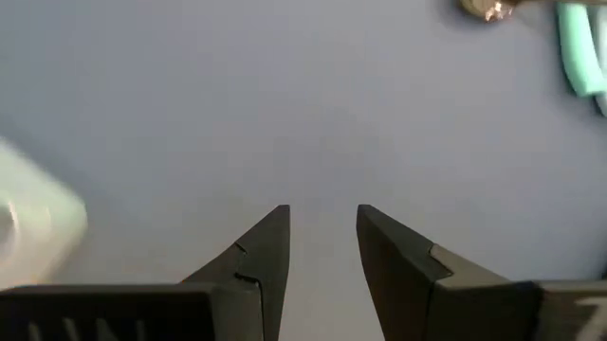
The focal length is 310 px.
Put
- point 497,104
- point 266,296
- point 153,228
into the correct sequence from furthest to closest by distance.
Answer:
point 497,104 > point 153,228 > point 266,296

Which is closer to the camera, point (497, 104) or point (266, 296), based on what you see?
point (266, 296)

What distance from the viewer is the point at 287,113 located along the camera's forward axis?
216 mm

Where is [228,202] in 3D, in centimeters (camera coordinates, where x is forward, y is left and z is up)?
(20.8, 5.1, -2.1)

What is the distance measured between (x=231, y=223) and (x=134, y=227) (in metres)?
0.063

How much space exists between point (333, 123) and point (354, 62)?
0.048 meters

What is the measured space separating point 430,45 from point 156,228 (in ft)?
0.761

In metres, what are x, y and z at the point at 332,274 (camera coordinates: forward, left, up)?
(0.212, -0.020, -0.071)

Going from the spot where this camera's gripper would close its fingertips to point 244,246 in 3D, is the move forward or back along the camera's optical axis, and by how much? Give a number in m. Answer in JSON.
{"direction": "back", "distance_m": 0.036}

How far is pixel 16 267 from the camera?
0.143m

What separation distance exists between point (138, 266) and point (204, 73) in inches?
5.35

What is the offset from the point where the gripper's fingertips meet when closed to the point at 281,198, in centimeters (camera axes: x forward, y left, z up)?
(10.2, 2.6, 0.0)

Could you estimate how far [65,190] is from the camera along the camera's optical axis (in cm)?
19.2

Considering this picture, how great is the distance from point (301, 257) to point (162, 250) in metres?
0.092

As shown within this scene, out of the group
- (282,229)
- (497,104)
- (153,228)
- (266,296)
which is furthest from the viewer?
(497,104)

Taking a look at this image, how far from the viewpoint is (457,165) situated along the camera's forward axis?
22.5cm

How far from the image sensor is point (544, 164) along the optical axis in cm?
23.1

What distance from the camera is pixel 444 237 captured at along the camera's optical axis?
0.221 metres

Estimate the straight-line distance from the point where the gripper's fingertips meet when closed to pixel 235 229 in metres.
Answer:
0.115

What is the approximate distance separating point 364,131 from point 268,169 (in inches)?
2.87

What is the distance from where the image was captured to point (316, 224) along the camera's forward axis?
8.38 inches

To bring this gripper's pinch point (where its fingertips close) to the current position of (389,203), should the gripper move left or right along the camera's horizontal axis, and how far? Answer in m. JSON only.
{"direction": "right", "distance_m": 0.050}

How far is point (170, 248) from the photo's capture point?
0.203 meters

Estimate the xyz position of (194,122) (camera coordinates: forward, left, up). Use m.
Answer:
(0.208, 0.073, 0.033)

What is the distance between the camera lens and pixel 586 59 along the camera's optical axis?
0.744 feet

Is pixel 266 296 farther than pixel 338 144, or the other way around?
pixel 338 144

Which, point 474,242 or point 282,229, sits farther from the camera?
point 474,242
